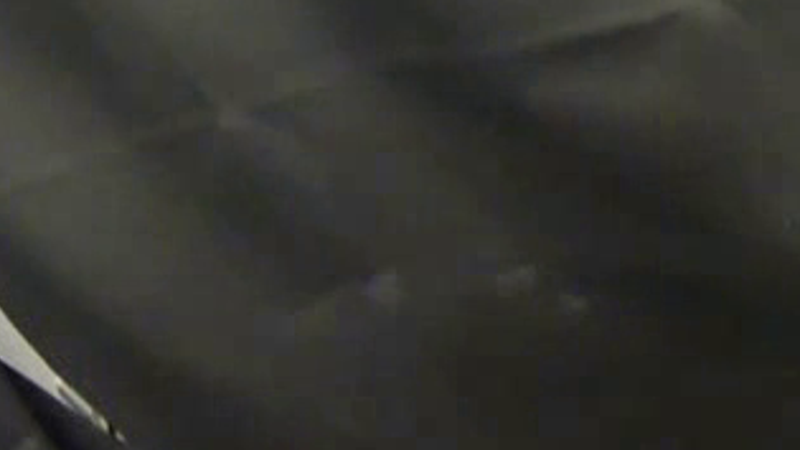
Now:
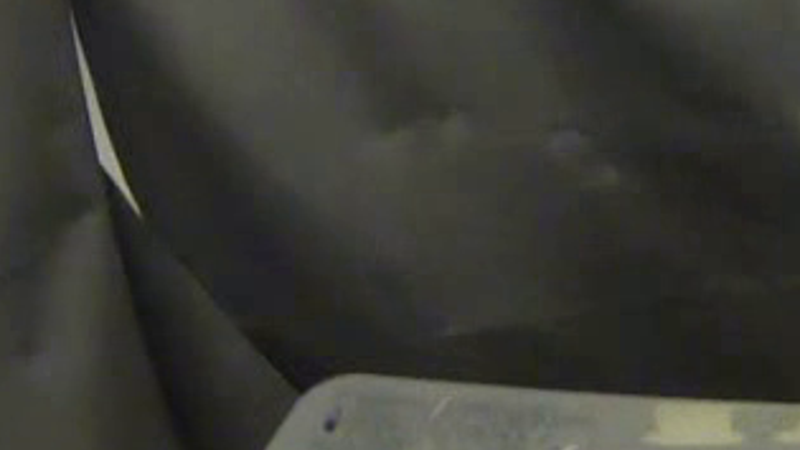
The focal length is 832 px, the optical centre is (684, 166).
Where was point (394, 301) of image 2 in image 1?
out of view
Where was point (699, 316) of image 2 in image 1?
[703, 425]
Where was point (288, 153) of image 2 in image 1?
[210, 341]
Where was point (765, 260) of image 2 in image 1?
[767, 363]
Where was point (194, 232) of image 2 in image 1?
[141, 420]
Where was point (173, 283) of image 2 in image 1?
out of view
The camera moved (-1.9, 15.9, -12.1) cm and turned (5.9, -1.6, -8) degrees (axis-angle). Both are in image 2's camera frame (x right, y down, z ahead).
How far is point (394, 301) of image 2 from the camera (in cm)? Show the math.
Match in image 1: out of view, so can't triangulate
Depth ≈ 70.5 cm
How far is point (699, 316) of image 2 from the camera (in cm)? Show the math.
Match in image 1: (703, 425)
Lens distortion: too large to triangulate
Depth ≈ 76.2 cm
